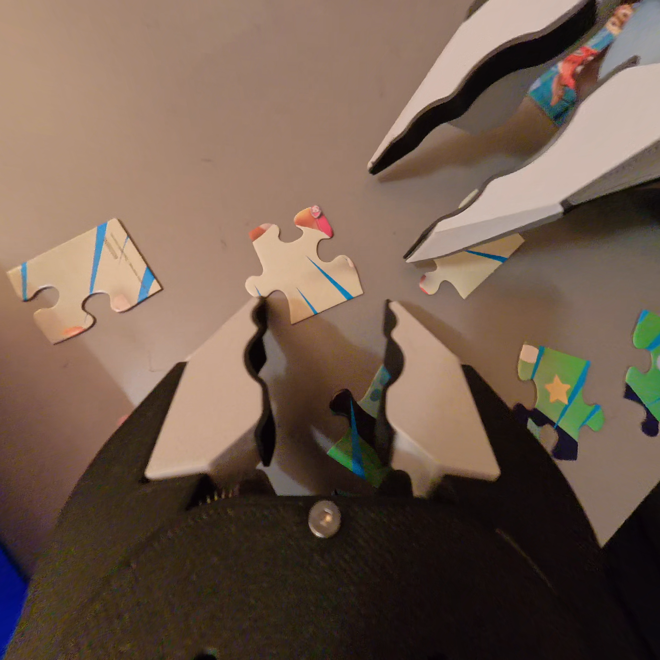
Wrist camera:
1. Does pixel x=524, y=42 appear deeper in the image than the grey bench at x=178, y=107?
No.
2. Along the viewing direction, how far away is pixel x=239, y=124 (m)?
0.163 m.
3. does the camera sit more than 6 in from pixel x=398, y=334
No.
